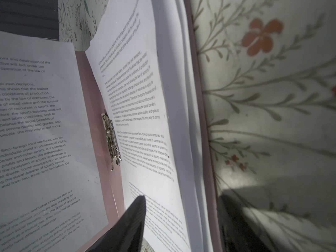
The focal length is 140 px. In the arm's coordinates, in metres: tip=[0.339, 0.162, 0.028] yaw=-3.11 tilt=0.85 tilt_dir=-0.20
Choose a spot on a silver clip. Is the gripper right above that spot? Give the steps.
Silver clip: pixel (112, 142)
Where the gripper would land: (194, 193)
Gap right in the picture ≈ -0.187 m
Gap up in the picture ≈ -0.023 m (as if seen from straight overhead; perspective puts the point's pixel above the landing spot)
Picture right, in the arm's axes = (cos(yaw), sin(yaw)) = (cos(-3.11), sin(-3.11)) = (-1.000, -0.032)
Picture up, in the arm's axes = (-sin(yaw), cos(yaw)) = (0.032, -1.000)
Move = gap right * picture right + gap up * picture up = -0.187 * (-1.000, -0.032) + (-0.023) * (0.032, -1.000) = (0.186, 0.029) m
New position = tip + move = (0.339, 0.162) + (0.186, 0.029) = (0.525, 0.191) m
Length of the move = sqrt(0.186^2 + 0.029^2) = 0.188 m
Lined up (within 0.02 m)? 0.188 >= 0.02, so no
